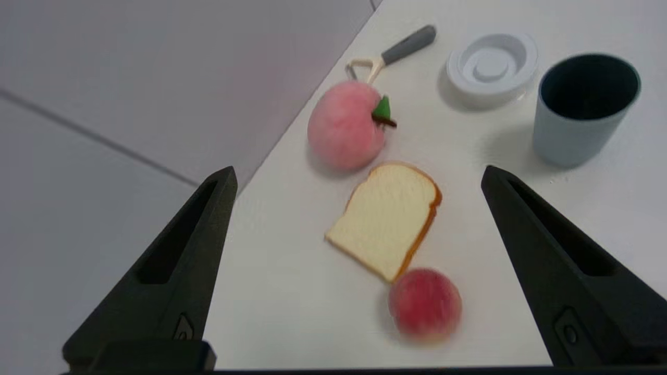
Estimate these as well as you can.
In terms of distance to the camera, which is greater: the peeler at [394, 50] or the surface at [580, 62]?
The peeler at [394, 50].
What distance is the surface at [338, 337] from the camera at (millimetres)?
403 millimetres.
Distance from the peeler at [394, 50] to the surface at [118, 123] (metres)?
0.379 metres.
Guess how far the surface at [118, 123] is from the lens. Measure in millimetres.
372 millimetres.
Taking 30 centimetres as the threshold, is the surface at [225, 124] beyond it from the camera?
Yes.
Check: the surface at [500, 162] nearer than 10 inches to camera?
No.
